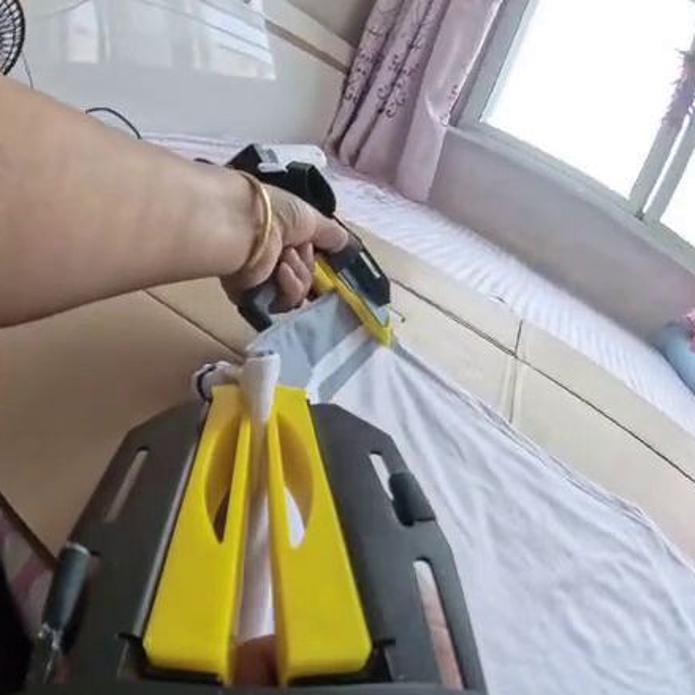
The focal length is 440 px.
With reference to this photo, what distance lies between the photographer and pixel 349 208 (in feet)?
6.87

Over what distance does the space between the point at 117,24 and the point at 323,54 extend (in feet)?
5.47

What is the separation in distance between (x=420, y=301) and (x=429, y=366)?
0.40 m

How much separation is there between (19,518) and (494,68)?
13.345 feet

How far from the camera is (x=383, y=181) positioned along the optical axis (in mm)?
3289

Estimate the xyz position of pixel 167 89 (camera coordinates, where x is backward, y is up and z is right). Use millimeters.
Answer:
(-1737, 1188, -750)

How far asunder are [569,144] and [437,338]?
3.10 m

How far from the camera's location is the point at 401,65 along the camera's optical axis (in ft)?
9.64

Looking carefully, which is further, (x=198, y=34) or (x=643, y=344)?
(x=643, y=344)

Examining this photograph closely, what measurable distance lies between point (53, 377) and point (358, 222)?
159.6 cm

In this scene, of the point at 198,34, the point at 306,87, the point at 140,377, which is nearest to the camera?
the point at 140,377

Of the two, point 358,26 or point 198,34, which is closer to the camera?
point 198,34

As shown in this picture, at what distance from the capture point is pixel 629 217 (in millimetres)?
2942

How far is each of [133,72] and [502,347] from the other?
1746mm

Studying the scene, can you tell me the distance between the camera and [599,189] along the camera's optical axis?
3206mm

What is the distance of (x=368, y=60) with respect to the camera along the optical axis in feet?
9.73

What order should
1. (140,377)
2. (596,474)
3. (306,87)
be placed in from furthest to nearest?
(306,87) > (596,474) > (140,377)

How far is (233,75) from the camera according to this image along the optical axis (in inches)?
82.11

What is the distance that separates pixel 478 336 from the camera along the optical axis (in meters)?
1.28

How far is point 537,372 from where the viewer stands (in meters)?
1.24

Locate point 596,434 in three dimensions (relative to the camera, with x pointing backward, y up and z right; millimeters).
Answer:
(-1071, -204, 650)

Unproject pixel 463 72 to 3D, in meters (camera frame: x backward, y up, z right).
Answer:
(-2.912, 1.961, 0.894)

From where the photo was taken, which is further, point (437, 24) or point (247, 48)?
point (437, 24)
